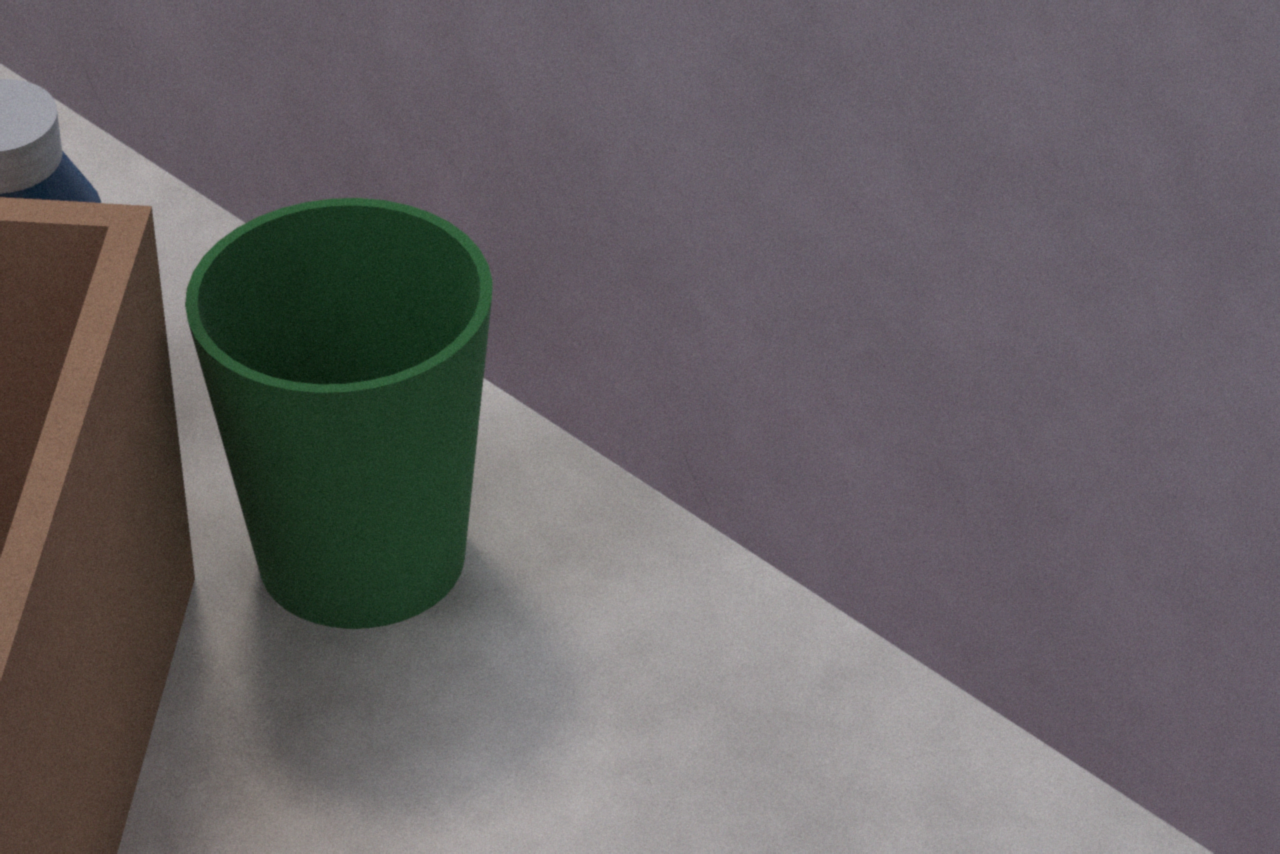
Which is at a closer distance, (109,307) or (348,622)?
(109,307)

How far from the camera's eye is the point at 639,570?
50.67 inches

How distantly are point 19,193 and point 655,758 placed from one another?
212 mm

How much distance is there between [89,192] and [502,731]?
175 millimetres

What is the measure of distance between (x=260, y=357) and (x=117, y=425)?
3.61 inches

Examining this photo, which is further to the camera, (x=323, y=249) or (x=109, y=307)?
(x=323, y=249)

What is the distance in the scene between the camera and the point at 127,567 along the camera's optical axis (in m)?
1.21

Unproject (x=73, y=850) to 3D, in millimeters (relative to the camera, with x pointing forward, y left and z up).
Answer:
(1169, 130, -97)

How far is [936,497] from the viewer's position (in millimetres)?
1626

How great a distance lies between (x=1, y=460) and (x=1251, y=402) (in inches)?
15.91

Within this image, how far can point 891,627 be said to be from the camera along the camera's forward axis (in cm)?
168.2

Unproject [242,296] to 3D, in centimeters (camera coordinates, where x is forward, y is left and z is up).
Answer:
(126.2, 9.9, 3.2)

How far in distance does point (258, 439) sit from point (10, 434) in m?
0.07

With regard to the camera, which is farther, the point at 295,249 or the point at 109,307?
the point at 295,249

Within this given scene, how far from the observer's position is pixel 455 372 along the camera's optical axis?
1224 mm

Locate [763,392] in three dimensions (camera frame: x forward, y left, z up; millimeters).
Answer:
(1670, -40, 11)

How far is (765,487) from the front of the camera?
5.566ft

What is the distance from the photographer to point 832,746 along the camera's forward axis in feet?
4.06

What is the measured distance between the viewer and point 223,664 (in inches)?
49.81

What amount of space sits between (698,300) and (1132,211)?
0.23m

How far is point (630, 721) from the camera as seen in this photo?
124.6 cm
